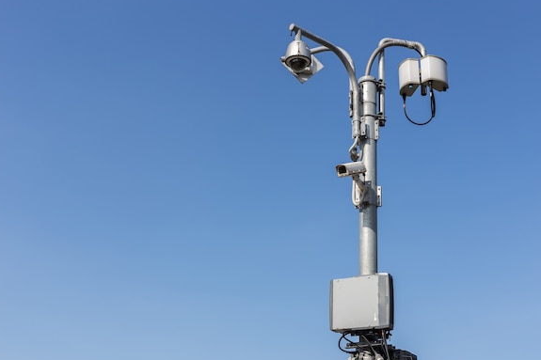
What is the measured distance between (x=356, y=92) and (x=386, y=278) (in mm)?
2610

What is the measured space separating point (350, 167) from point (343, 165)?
8 centimetres

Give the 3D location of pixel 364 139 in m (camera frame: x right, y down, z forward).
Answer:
(1.23, -0.53, 9.96)

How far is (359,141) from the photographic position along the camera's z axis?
393 inches

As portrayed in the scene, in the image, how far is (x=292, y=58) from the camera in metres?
10.1

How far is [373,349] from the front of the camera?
8.94 metres

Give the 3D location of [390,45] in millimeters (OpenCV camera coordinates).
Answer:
(1651, -1845, 10438)

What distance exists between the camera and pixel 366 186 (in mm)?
9561

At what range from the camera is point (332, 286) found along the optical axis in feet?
31.0

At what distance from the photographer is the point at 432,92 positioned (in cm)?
1013

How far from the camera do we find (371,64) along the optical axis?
33.8 feet

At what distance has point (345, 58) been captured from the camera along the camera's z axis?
10304 mm

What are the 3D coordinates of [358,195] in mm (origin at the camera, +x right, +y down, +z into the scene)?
(1112, 191, 9663)

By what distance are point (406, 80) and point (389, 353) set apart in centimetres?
358

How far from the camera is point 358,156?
32.5 feet

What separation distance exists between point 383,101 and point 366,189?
140cm

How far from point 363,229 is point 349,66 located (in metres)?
2.31

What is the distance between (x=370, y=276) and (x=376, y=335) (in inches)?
27.2
